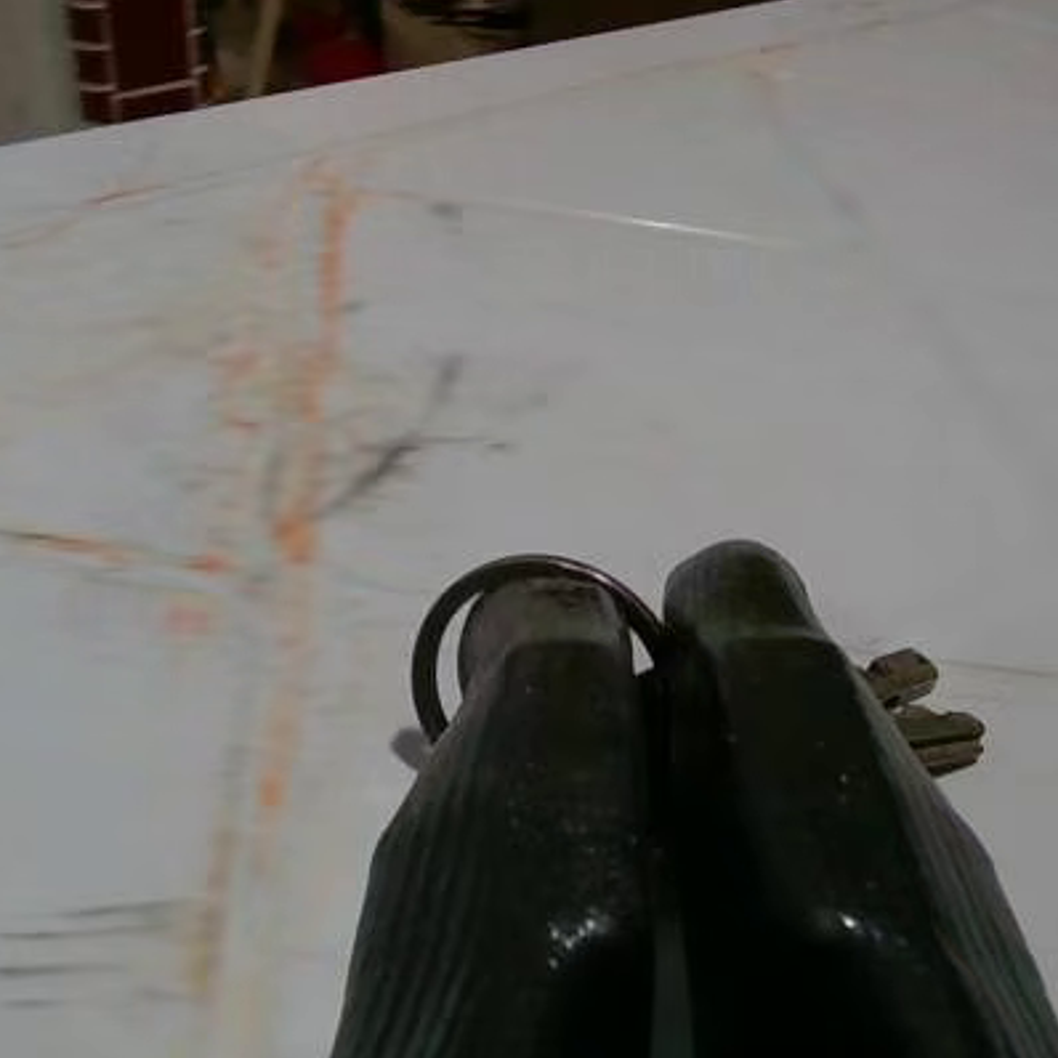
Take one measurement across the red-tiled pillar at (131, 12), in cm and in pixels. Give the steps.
Actual size ≈ 6.5 cm
Opposite edges: (66, 19), (196, 6)
Apparent size = √((196 - 66)² + (19 - 6)²) = 131 px
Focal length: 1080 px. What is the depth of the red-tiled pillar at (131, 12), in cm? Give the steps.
Distance from the camera = focal length · actual size / apparent size = 1080 · 6.5 / 131 = 53.6 cm
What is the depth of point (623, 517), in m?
0.145
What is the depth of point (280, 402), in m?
0.155
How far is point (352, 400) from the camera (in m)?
0.158
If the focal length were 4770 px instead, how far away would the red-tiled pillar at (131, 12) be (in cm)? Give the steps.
Distance from the camera = focal length · actual size / apparent size = 4770 · 6.5 / 131 = 236.7 cm
